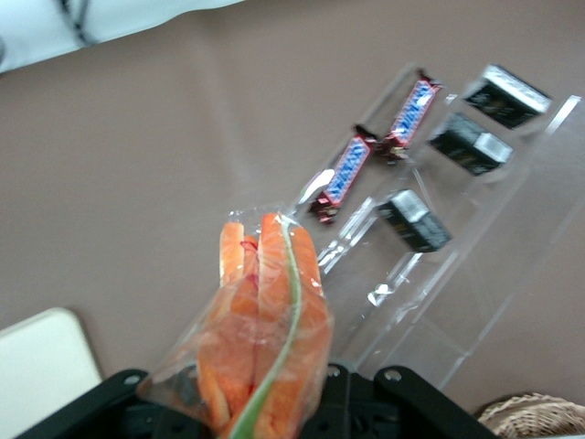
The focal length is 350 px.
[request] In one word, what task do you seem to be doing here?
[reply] Packing
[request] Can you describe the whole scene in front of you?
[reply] My black gripper is at a clear plastic bag of orange, carrot-like sticks, above a brownish-grey surface. Beyond it is a clear tray with compartments, holding two small wrapped candy bars and three small dark boxes. A white rounded object is at the lower left, and part of something woven shows at the lower right.
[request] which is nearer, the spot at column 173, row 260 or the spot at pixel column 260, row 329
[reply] The spot at pixel column 260, row 329.
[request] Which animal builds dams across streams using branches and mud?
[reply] Beavers build dams across streams with branches and mud.
